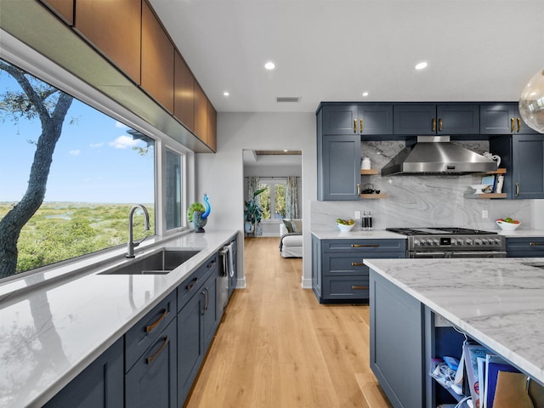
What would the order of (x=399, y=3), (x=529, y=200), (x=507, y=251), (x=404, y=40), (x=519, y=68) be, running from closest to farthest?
(x=399, y=3)
(x=404, y=40)
(x=519, y=68)
(x=507, y=251)
(x=529, y=200)

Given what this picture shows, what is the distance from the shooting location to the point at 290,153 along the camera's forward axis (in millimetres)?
8180

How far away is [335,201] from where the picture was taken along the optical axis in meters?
3.81

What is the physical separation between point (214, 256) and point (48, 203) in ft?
4.16

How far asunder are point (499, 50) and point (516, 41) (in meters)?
0.14

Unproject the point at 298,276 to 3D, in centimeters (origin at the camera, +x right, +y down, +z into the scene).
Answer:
(46, 124, 448)

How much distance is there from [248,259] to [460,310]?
5.06m

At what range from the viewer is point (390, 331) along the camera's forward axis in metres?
1.54

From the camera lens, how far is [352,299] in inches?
127

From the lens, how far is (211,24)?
76.2 inches

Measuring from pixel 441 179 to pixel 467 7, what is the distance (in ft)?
8.30

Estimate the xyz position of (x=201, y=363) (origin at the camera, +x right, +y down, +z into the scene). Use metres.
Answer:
(-0.52, 1.17, 1.94)

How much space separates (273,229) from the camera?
960cm

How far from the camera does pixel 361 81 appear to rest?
2.89 metres

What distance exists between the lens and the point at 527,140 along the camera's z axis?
11.5 ft

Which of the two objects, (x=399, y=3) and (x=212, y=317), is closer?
(x=399, y=3)

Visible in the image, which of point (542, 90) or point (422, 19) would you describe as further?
point (422, 19)

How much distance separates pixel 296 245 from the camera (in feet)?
19.4

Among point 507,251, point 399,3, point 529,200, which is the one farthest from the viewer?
point 529,200

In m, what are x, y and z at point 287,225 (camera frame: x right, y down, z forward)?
(0.40, 0.56, 6.78)

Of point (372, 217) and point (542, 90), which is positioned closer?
point (542, 90)

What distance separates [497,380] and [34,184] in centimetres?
224

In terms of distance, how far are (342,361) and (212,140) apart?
9.72 ft
